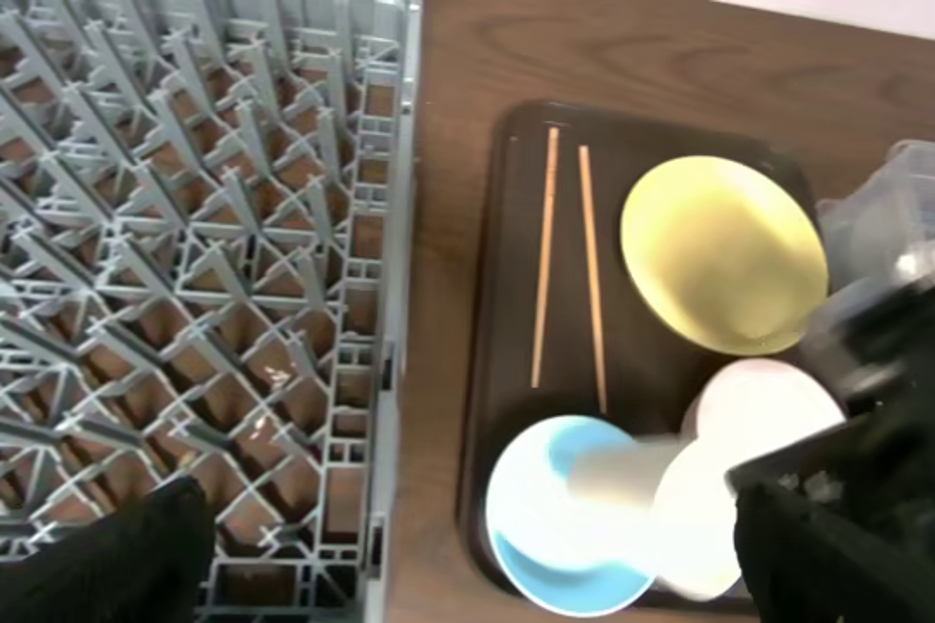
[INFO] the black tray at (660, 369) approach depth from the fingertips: 308mm
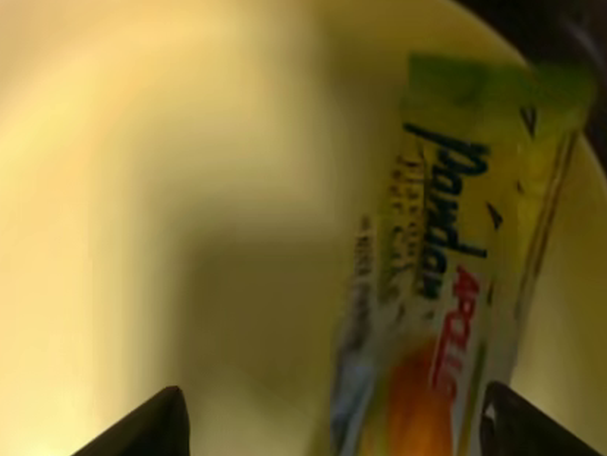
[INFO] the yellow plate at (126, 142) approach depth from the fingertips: 43mm
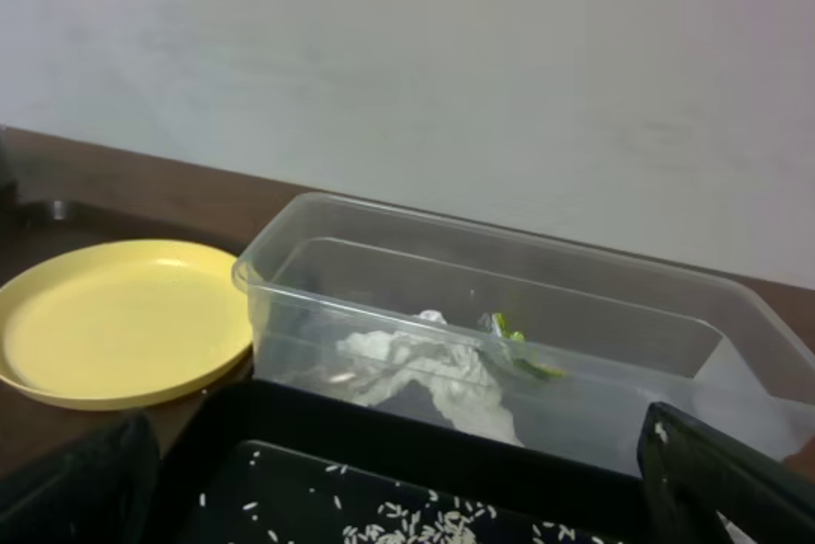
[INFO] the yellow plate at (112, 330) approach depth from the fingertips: 223mm
